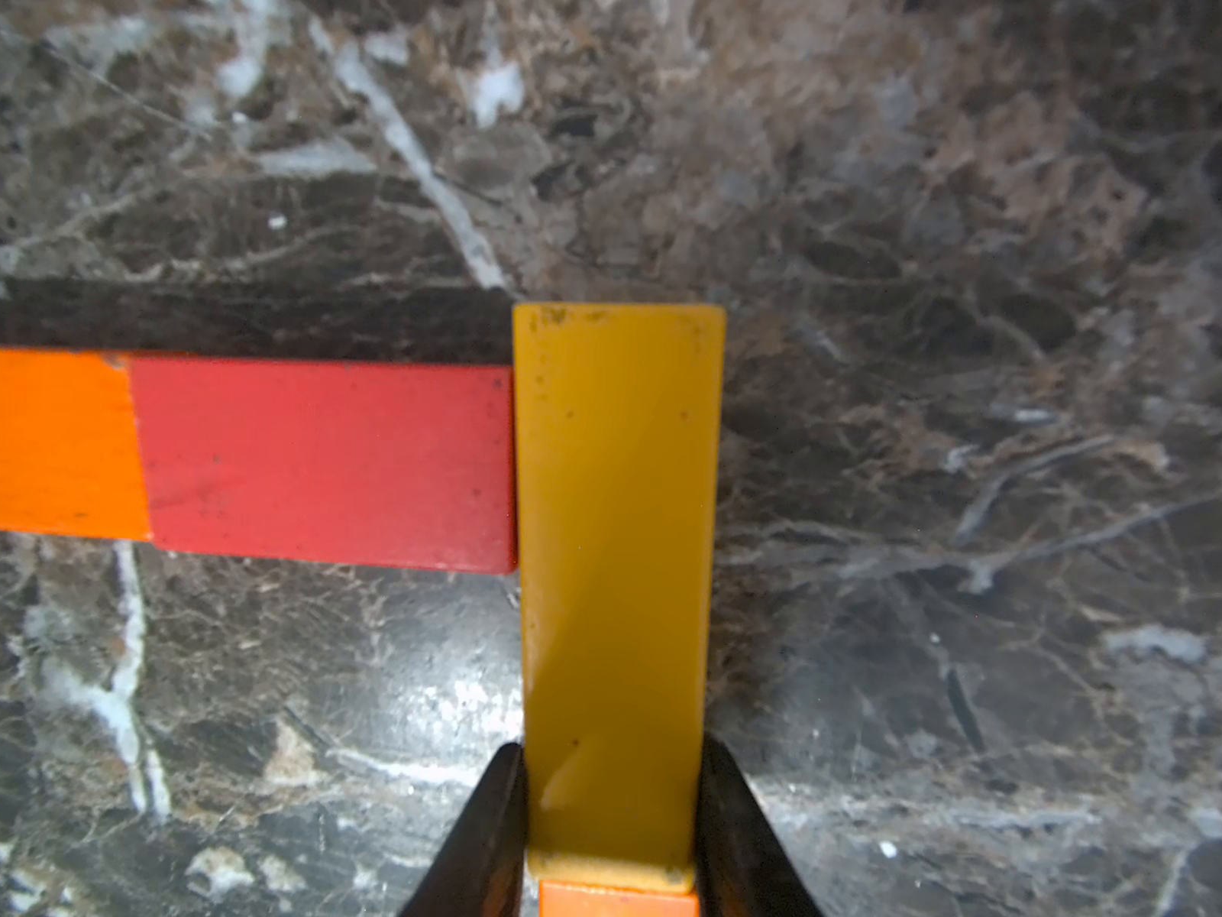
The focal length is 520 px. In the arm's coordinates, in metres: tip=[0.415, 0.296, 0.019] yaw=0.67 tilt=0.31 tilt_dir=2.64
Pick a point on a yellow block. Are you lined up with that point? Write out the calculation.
Yellow block: at (619, 555)
Going straight down, the gripper lands at: (609, 764)
Gap right in the picture: about 0.002 m
Gap up in the picture: about 0.042 m
Picture right, in the arm's axes = (cos(yaw), sin(yaw)) = (cos(0.67), sin(0.67)) = (0.784, 0.621)
Picture up, in the arm's axes = (-sin(yaw), cos(yaw)) = (-0.621, 0.784)
Move = gap right * picture right + gap up * picture up = 0.002 * (0.784, 0.621) + 0.042 * (-0.621, 0.784) = (-0.025, 0.034) m
New position = tip + move = (0.415, 0.296) + (-0.025, 0.034) = (0.390, 0.330) m
Distance to move = sqrt((-0.025)^2 + 0.034^2) = 0.042 m
Lined up (within 0.02 m)? 0.042 >= 0.02, so no
